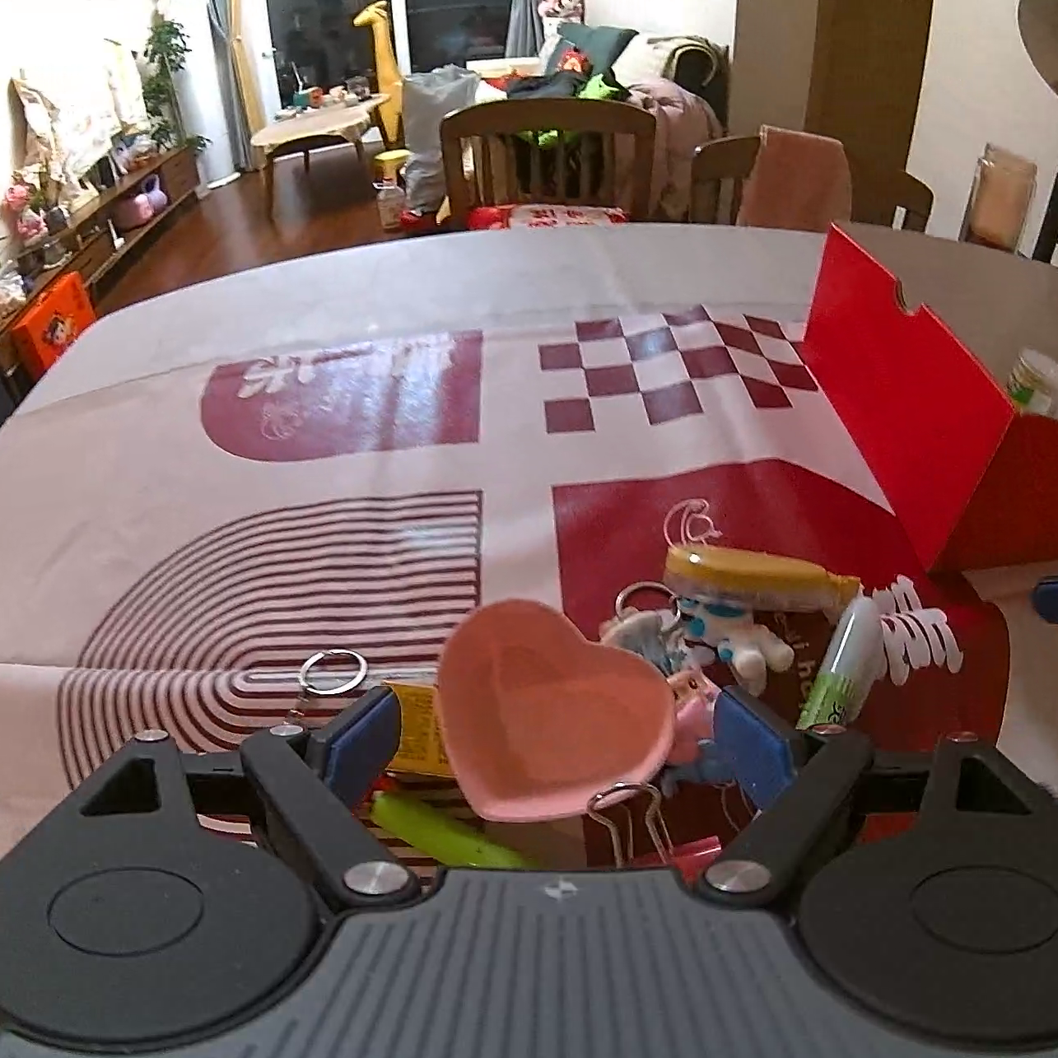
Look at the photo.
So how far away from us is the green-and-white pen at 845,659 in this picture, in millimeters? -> 221
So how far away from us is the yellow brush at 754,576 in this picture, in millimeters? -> 232
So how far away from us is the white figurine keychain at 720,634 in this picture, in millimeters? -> 238
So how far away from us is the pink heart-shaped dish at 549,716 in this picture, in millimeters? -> 186
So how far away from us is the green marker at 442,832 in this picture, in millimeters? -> 196
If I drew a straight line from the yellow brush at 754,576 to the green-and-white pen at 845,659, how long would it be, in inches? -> 2
